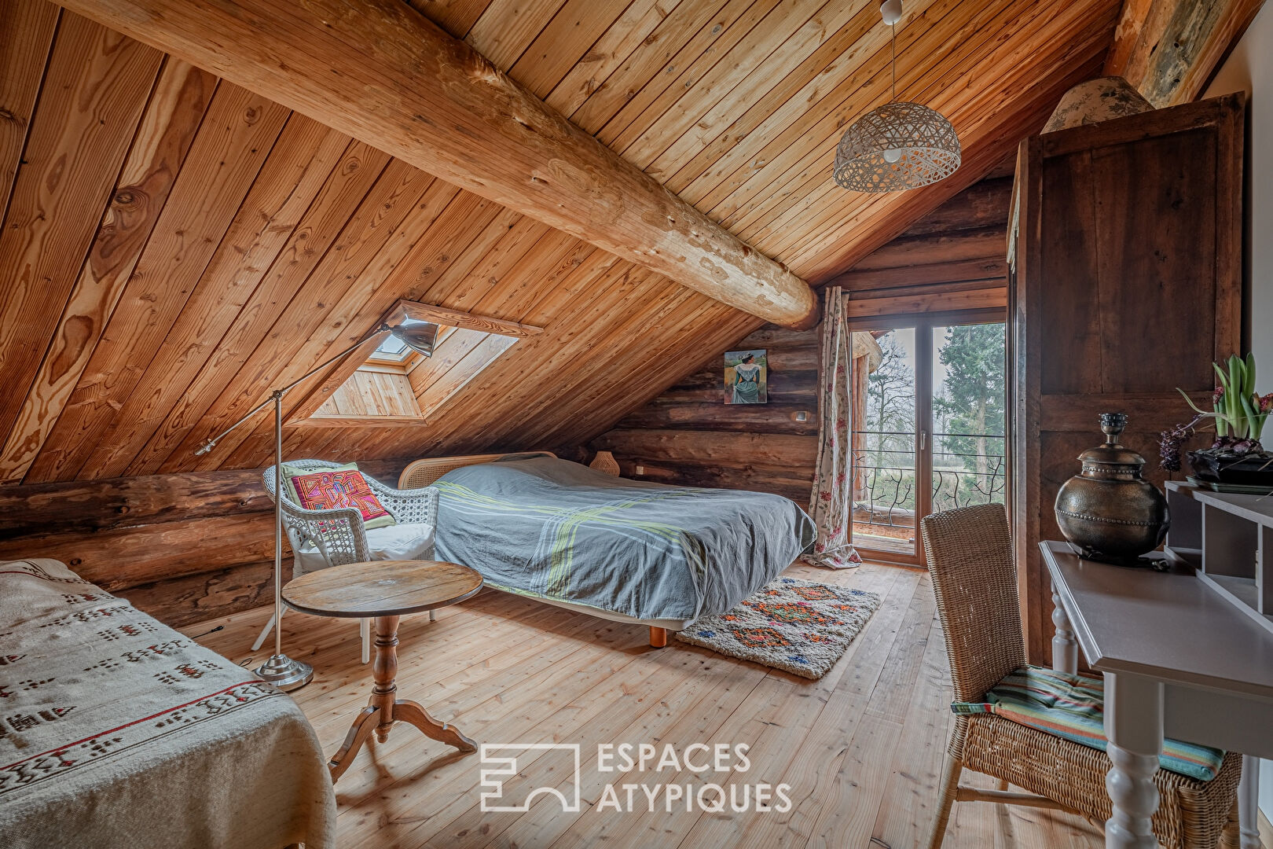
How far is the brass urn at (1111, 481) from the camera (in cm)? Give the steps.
Edge pixels: (1111, 412), (1111, 564)
Physical size ≈ 36.8 cm
Size in the image = 564 − 412 = 152 px
Focal length ≈ 560 px
Depth = focal length × physical size ÷ size in the image = 560 × 36.8 ÷ 152 = 135.6 cm
